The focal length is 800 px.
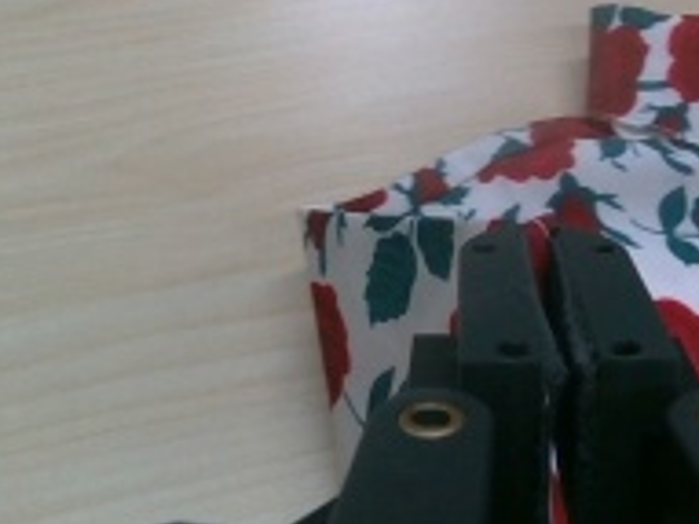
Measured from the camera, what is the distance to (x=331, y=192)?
0.23 meters

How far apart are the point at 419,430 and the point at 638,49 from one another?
198mm

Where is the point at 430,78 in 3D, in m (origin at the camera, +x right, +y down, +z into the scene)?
(0.027, -0.060, 0.257)

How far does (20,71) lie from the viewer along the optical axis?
0.25 meters

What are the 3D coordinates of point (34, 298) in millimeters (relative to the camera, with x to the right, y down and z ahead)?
(-76, 9, 207)

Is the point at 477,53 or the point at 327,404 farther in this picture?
the point at 477,53

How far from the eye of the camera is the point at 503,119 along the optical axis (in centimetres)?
25.0

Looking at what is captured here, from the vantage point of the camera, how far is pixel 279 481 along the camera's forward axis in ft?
0.61

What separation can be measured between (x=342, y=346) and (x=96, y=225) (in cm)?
7.9

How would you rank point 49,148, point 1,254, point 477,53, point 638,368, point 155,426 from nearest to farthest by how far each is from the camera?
1. point 638,368
2. point 155,426
3. point 1,254
4. point 49,148
5. point 477,53

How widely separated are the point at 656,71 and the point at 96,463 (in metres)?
0.18

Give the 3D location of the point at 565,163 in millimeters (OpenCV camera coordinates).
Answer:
(63, -28, 223)

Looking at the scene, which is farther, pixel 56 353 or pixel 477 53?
pixel 477 53

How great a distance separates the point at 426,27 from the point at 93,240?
0.13 meters

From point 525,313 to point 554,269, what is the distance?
0.02 m

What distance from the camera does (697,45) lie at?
227 mm

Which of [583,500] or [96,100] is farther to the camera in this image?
[96,100]

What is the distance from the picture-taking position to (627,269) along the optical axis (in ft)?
0.31

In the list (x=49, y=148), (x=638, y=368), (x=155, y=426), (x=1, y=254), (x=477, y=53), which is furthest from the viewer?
(x=477, y=53)

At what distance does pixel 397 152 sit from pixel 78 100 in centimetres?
9.4

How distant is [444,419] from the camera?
74 millimetres

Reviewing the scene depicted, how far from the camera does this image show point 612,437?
2.97 inches

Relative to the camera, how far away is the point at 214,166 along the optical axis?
23.3cm
